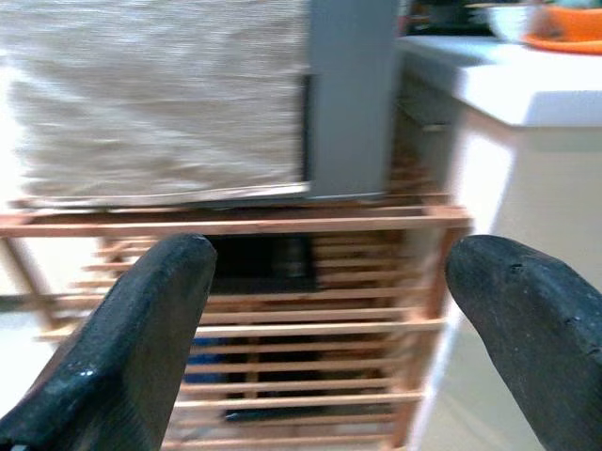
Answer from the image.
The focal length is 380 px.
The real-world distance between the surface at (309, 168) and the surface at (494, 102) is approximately 21 centimetres.
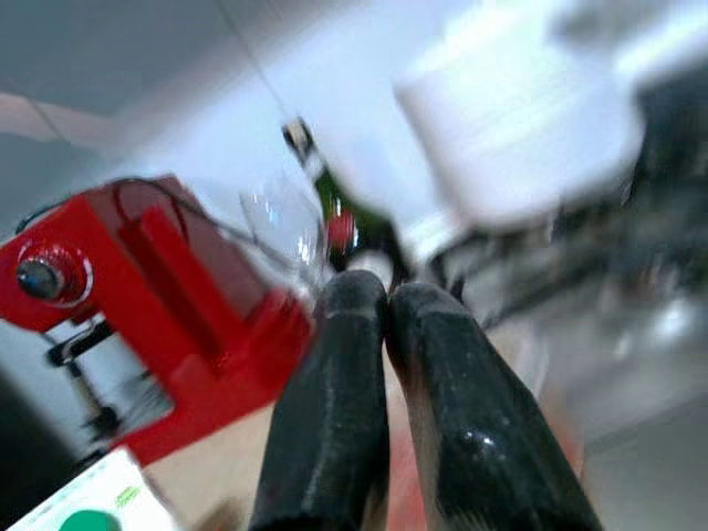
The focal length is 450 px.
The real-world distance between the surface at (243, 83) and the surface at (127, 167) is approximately 20 centimetres.
